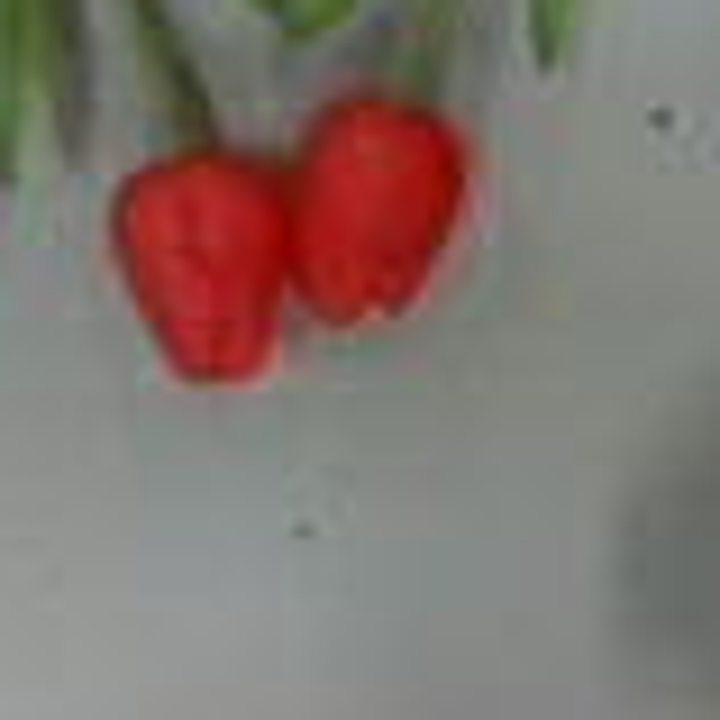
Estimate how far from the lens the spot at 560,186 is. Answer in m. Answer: 0.286
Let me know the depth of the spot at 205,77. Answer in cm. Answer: 28.2
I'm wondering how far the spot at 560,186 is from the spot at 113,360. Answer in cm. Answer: 10.4
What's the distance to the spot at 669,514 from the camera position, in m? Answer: 0.312
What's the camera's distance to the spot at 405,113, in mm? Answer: 262
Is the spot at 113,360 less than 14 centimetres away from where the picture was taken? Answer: no
